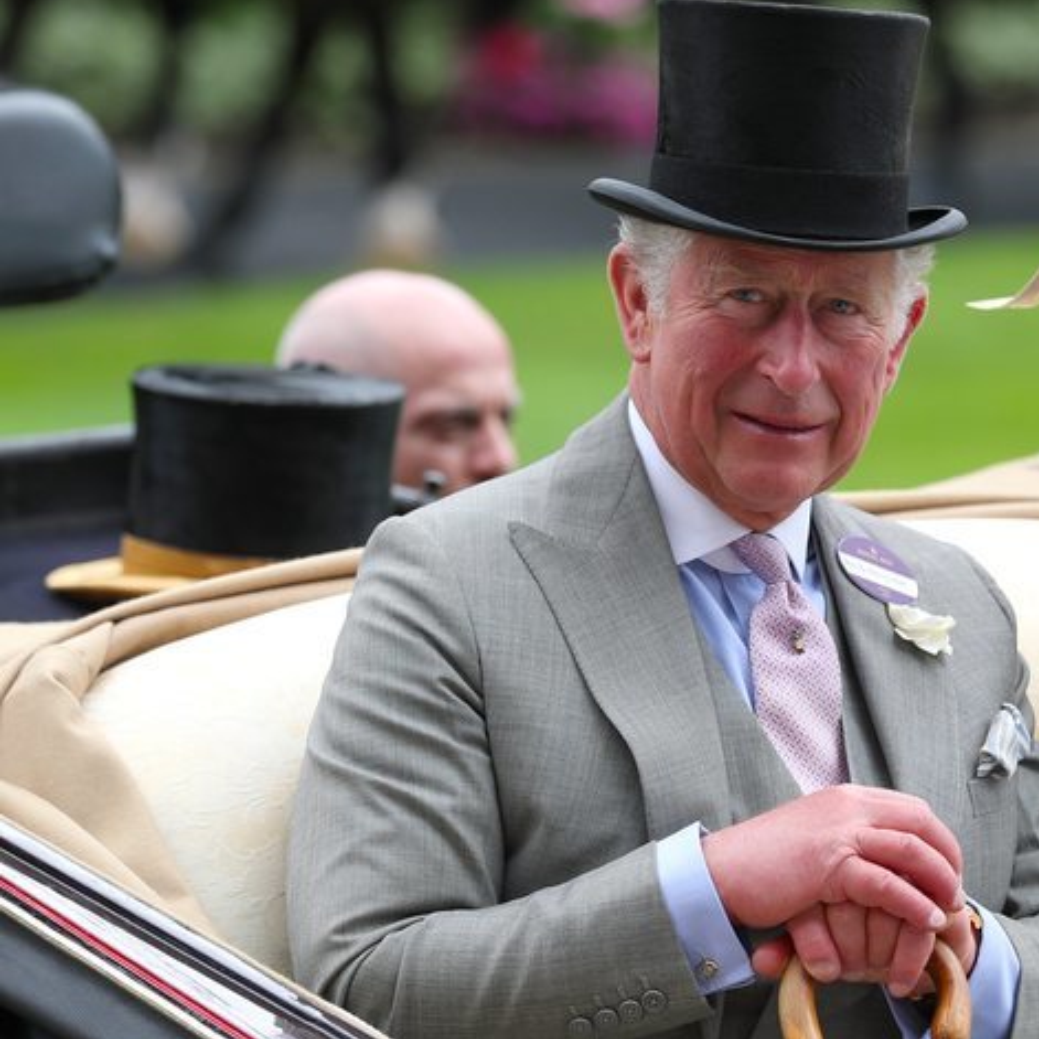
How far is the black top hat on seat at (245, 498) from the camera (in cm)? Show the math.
Edge pixels: (49, 586), (402, 389)
Real size ≈ 39.6 cm
Size in pixels = √((402 − 49)² + (586 − 389)²) = 404 px
Focal length ≈ 6620 px
Distance = focal length × real size / size in pixels = 6620 × 39.6 / 404 = 648.9 cm
